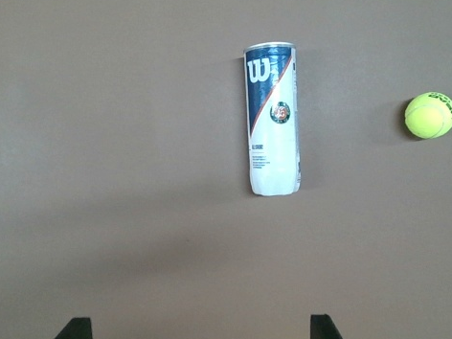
1. Along the tool's up/down axis, how far is the can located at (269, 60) from the gripper's pointing line?
0.191 metres up
2. From the wrist camera view, is the can on the gripper's left side?
no
3. Give me the depth of the can.
approximately 0.508 metres
